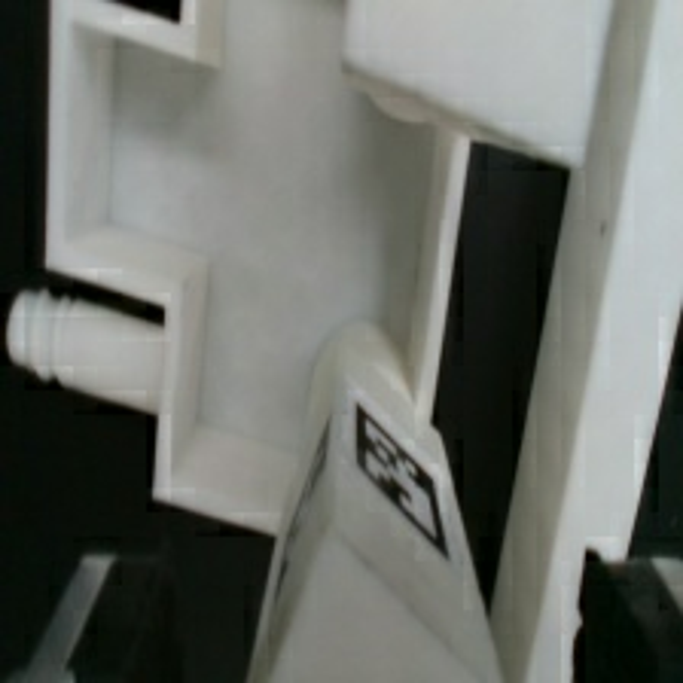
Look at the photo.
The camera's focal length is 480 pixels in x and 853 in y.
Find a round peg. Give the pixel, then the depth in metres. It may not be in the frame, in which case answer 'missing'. (68, 330), 0.136 meters
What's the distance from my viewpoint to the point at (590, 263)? Around 0.134 meters.
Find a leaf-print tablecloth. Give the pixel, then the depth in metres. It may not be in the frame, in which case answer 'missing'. missing
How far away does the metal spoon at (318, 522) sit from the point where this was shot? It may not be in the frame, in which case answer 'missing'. missing
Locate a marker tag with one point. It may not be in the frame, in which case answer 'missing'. (391, 477)
